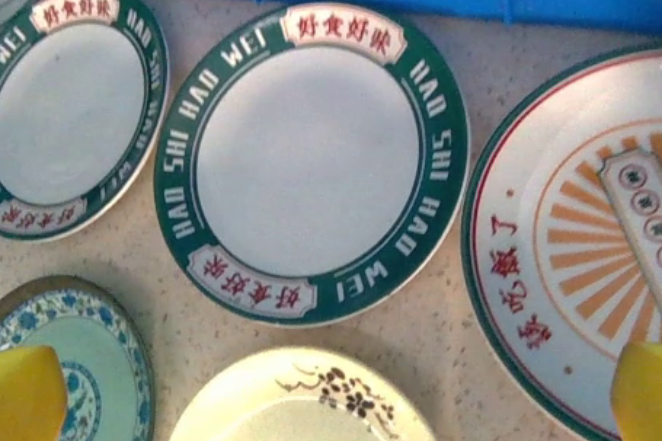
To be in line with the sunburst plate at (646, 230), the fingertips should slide 13.9 centimetres to the right.
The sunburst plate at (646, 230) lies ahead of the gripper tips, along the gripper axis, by 14.3 centimetres.
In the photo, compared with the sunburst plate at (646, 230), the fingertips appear lower.
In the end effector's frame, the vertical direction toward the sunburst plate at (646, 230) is down.
